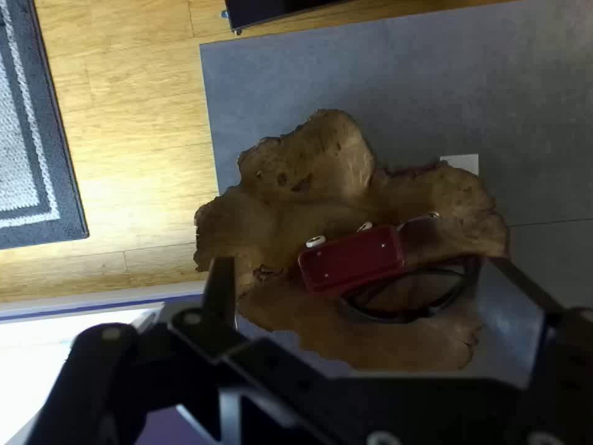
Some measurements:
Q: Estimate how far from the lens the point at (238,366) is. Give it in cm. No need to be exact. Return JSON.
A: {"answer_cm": 9}
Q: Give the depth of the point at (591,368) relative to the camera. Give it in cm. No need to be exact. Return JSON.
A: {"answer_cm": 9}
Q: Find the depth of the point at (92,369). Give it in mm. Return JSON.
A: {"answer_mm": 93}
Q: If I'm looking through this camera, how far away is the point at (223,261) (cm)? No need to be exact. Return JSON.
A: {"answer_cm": 15}
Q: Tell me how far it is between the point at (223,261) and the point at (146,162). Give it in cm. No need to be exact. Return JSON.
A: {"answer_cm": 127}
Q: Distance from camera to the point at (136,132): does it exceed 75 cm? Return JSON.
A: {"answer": true}
